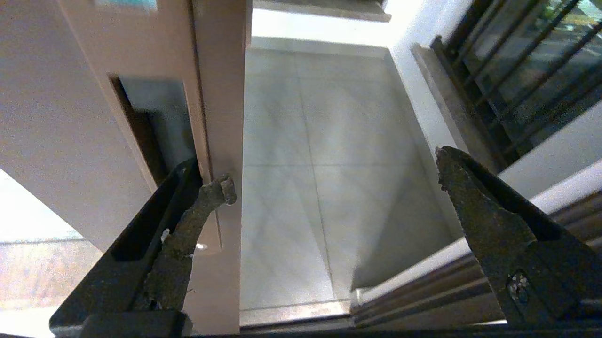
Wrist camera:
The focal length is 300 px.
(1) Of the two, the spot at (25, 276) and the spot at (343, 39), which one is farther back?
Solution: spot at (343, 39)
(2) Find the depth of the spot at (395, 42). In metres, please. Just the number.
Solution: 1.73
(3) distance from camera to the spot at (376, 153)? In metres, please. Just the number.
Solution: 1.42
